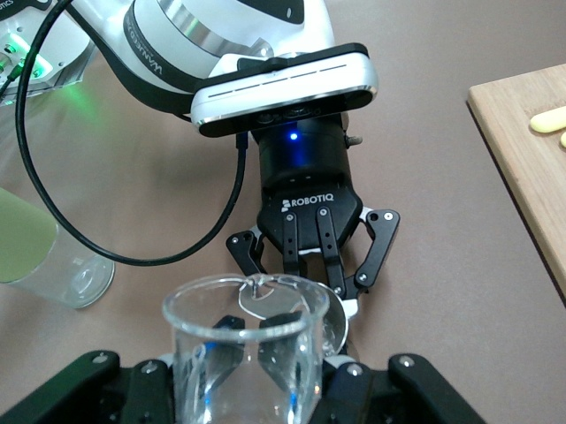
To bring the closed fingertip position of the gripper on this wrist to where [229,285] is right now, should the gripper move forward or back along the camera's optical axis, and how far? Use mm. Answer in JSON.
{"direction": "forward", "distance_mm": 20}

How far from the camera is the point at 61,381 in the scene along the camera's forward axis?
0.092 m

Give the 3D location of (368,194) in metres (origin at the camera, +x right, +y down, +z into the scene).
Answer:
(0.085, -0.019, 0.348)

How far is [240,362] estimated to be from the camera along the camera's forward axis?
0.105m

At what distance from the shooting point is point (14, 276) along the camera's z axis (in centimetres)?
30.2

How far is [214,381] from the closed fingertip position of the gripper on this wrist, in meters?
0.058

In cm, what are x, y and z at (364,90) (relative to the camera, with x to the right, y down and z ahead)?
(4.7, -7.2, 19.9)

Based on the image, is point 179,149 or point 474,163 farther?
point 179,149

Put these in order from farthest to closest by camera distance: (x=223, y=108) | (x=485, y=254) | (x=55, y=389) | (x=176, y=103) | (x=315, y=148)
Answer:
(x=176, y=103) > (x=485, y=254) > (x=315, y=148) > (x=223, y=108) > (x=55, y=389)

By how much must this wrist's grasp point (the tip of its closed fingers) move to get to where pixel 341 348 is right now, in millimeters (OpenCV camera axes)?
(38, 6, 3)

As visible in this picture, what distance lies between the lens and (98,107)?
588mm

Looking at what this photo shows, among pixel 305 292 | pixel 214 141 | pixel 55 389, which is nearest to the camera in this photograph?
pixel 55 389

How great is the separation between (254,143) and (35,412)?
379mm

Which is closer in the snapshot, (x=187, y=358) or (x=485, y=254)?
(x=187, y=358)

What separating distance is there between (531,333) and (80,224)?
0.495 metres

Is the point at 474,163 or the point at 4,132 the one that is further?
the point at 4,132

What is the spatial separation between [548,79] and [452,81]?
9.1 centimetres

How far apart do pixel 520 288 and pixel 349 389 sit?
234 millimetres

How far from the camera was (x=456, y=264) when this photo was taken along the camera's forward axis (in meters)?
0.289

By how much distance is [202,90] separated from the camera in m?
0.219

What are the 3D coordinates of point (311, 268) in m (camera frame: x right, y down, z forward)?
(0.019, 0.040, 0.251)

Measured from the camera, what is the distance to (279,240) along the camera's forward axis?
24.1 centimetres

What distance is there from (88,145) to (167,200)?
21.8cm

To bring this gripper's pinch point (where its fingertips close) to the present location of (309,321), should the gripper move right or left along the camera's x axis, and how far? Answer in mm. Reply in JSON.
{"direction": "right", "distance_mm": 18}

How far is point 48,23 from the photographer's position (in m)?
0.241

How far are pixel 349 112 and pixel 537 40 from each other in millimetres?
228

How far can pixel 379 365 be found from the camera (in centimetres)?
26.6
